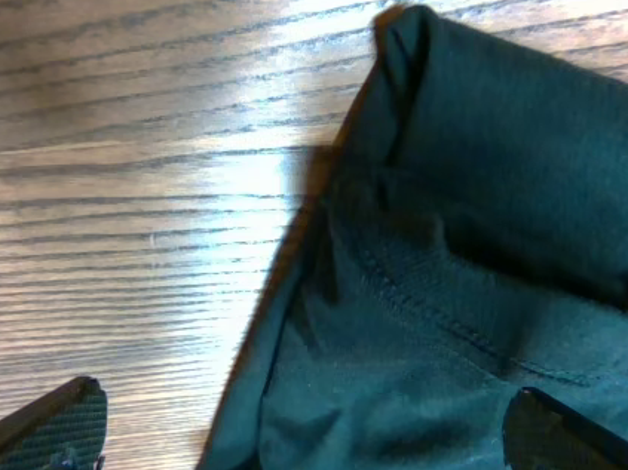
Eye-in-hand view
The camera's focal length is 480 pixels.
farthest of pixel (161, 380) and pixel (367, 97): pixel (161, 380)
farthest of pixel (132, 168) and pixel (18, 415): pixel (132, 168)
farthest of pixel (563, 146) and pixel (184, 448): pixel (184, 448)
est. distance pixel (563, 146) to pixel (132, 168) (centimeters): 11
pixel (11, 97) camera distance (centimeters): 11
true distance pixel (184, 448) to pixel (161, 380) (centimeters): 4
